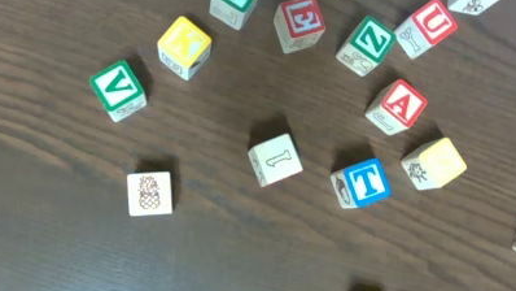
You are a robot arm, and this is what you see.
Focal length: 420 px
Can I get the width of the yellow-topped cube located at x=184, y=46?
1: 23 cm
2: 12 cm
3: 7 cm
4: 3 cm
4
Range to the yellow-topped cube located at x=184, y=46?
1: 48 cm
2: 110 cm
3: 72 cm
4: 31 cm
4
